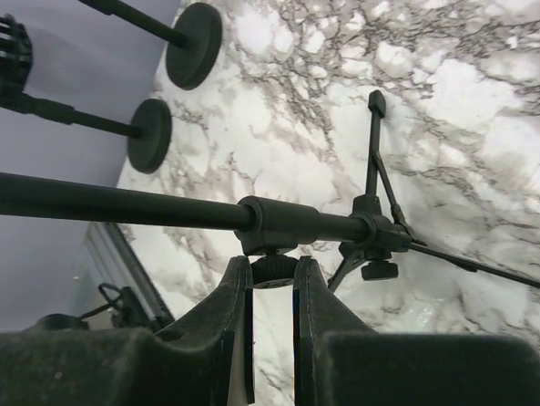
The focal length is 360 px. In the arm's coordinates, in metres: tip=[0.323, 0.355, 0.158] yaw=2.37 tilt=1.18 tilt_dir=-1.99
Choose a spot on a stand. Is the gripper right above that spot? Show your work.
Stand: at (195, 36)
Spot straight below the gripper: (376, 272)
Offset right in the image ≈ -0.246 m
Offset up in the image ≈ 0.300 m
Image right, in the arm's axes = (cos(yaw), sin(yaw)) = (cos(2.37), sin(2.37)) = (-0.717, 0.697)
Image up, in the arm's axes = (-sin(yaw), cos(yaw)) = (-0.697, -0.717)
Move = offset right × image right + offset up × image up = -0.246 × (-0.717, 0.697) + 0.300 × (-0.697, -0.717) = (-0.033, -0.387) m
Goal = tip + move = (0.323, 0.355) + (-0.033, -0.387) = (0.290, -0.032) m
Distance to move = √((-0.033)² + (-0.387)²) = 0.388 m
Lined up (within 0.02 m)? 0.388 ≥ 0.02, so no
